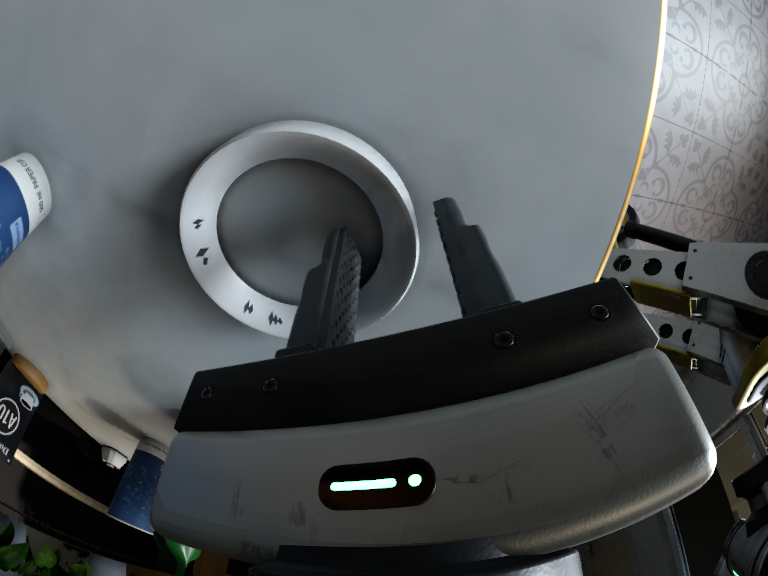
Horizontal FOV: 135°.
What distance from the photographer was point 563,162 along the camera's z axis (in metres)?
0.146

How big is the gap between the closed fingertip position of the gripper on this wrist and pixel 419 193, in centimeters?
2.7

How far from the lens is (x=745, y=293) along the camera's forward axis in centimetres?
24.5

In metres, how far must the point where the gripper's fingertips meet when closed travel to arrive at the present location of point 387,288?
0.043

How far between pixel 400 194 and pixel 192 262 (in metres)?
0.122

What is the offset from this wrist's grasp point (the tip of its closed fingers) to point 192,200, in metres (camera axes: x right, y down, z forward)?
(-0.102, -0.018, -0.009)

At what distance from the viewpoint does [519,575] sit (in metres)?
0.026

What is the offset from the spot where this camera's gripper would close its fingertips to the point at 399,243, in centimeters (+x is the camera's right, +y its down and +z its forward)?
(0.3, 0.4, 1.4)

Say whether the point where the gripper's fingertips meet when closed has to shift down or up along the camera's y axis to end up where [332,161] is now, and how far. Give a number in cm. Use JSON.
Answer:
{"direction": "up", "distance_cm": 3.1}

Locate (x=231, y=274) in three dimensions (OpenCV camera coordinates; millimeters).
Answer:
(-93, -8, 184)

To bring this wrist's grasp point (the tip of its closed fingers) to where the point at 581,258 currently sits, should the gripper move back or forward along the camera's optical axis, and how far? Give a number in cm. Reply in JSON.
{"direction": "forward", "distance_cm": 3.4}

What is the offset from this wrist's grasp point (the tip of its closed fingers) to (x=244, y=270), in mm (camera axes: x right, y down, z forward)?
(-92, 16, 40)

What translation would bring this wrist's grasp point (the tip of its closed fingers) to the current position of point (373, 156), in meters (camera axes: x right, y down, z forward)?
(-0.010, -0.031, -0.015)

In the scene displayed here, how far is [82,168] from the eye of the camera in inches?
5.32

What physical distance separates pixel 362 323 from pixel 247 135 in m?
0.123

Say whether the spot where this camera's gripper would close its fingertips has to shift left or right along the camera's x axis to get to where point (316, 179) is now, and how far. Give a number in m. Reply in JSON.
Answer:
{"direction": "left", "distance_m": 0.039}

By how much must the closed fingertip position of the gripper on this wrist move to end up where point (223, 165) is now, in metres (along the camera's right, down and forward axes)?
(-0.081, -0.031, -0.016)

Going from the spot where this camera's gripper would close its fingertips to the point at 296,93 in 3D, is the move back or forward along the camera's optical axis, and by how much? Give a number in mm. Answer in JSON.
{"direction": "back", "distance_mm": 24}

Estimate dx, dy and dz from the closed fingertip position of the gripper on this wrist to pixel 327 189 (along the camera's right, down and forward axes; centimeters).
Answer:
(-3.4, -2.3, 0.8)

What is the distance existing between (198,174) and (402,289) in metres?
0.122
